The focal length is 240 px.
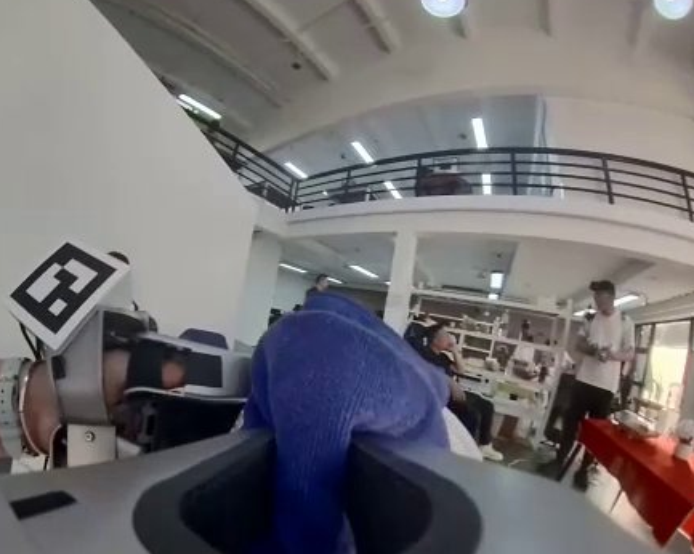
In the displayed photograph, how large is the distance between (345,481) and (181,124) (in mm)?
2426

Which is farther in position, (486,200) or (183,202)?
(486,200)

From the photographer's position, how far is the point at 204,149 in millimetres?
1781

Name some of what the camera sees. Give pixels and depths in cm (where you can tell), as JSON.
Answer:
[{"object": "bunched blue cloth", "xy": [327, 415], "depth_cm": 8.1}, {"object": "plate", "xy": [468, 439]}]

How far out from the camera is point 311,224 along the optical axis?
4208mm

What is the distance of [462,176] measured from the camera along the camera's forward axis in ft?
11.310

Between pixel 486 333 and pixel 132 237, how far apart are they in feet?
11.744

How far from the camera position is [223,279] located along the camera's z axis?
202.9 centimetres

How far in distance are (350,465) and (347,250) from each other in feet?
18.165

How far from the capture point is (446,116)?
4724 millimetres

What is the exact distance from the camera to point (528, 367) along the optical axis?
240.3 centimetres

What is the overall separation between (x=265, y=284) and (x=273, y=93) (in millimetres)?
4767

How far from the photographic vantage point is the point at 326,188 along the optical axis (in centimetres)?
501.4

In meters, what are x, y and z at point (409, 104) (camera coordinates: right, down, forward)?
(1.161, -3.038, 3.910)

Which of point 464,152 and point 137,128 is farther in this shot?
point 464,152

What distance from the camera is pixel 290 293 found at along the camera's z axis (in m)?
7.348

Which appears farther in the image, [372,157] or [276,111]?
[372,157]

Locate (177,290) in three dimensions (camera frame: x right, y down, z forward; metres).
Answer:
(-1.356, 0.077, 1.652)
